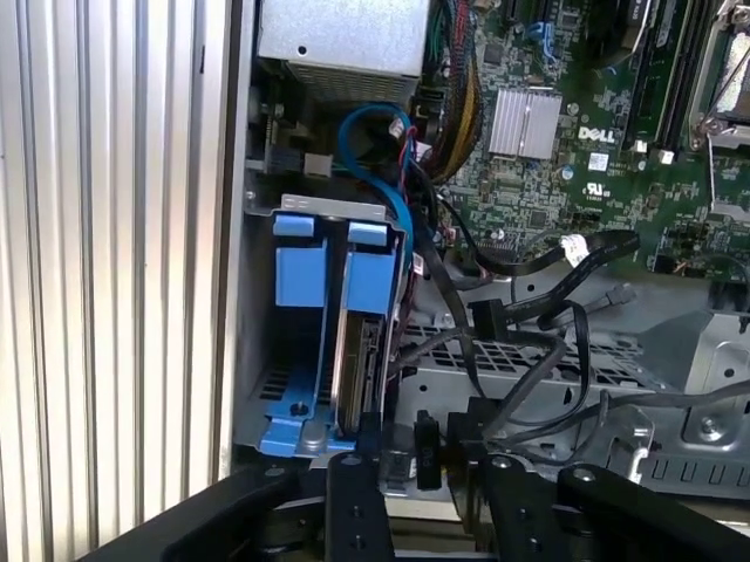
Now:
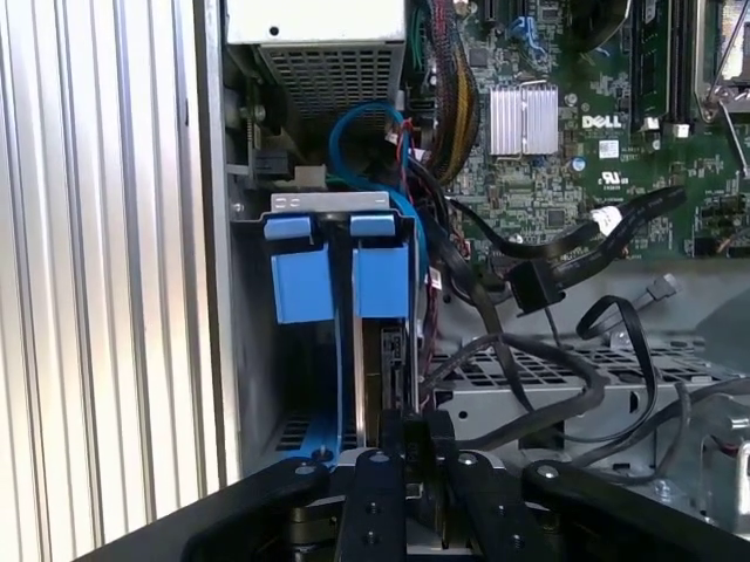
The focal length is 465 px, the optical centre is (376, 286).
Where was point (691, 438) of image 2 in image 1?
[605, 434]
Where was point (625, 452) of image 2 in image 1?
[553, 436]
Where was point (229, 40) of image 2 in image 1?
[260, 53]
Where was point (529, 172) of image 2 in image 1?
[521, 173]
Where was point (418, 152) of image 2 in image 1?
[420, 150]
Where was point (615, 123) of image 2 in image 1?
[609, 138]
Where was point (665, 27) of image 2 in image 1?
[672, 56]
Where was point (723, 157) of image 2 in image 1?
[699, 185]
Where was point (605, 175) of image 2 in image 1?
[590, 185]
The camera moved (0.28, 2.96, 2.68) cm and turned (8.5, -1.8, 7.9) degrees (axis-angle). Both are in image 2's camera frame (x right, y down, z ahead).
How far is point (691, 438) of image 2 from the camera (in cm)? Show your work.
Same point in image 1: (605, 434)
Lens distortion: small
Without the rotation = (605, 434) rotated by (-8.5, 1.8, -7.9) degrees = (662, 480)
Disparity in y = 480 − 438 = 42 px
Pixels from centre = 480 − 286 = 194 px
Depth = (focal length × move down − pixels from centre × move ahead) ÷ disparity = (465 × 2.96 − 194 × 2.68) ÷ 42 = (1376.4 − 519.92) ÷ 42 = 856.48 ÷ 42 = 20.4 cm
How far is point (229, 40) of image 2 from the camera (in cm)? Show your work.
Same point in image 1: (260, 53)
Lens distortion: small
Without the rotation = (260, 53) rotated by (-8.5, 1.8, -7.9) degrees = (257, 151)
Disparity in y = 151 − 40 = 111 px
Pixels from centre = 151 − 286 = -135 px
Depth = (focal length × move down − pixels from centre × move ahead) ÷ disparity = (465 × 2.96 − (-135) × 2.68) ÷ 111 = (1376.4 − (-361.8)) ÷ 111 = 1738.2 ÷ 111 = 15.7 cm
